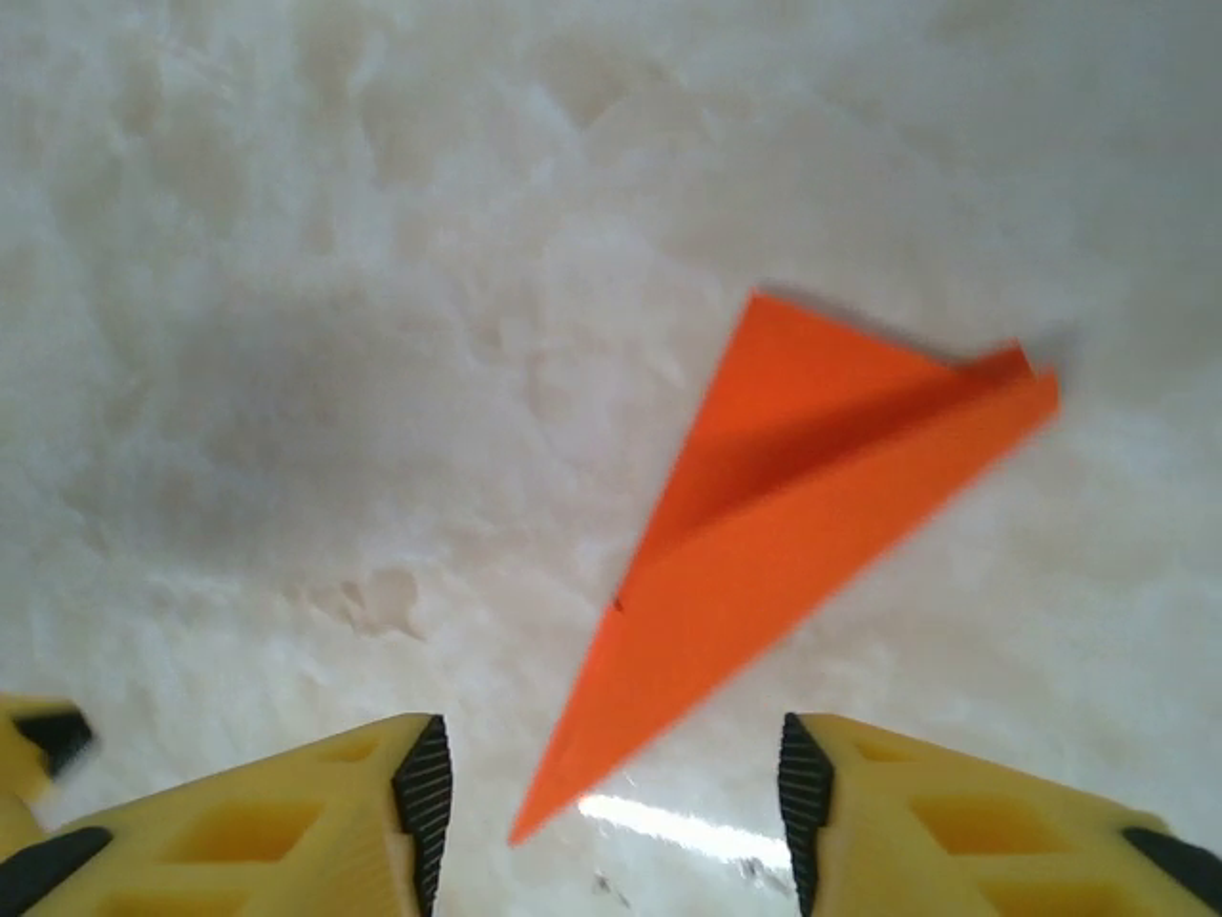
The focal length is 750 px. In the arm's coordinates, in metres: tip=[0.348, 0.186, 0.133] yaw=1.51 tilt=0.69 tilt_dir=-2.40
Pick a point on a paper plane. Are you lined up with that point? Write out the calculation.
Paper plane: pixel (812, 507)
Going straight down, the gripper lands at: (848, 599)
Error right in the picture ≈ -0.010 m
Error up in the picture ≈ 0.024 m
Picture right, in the arm's axes = (cos(yaw), sin(yaw)) = (cos(1.51), sin(1.51)) = (0.061, 0.998)
Picture up, in the arm's axes = (-sin(yaw), cos(yaw)) = (-0.998, 0.061)
Move = error right × picture right + error up × picture up = -0.010 × (0.061, 0.998) + 0.024 × (-0.998, 0.061) = (-0.025, -0.009) m
Goal = tip + move = (0.348, 0.186) + (-0.025, -0.009) = (0.323, 0.177) m
Distance to move = √((-0.025)² + (-0.009)²) = 0.027 m
Lined up (within 0.02 m)? 0.027 ≥ 0.02, so no
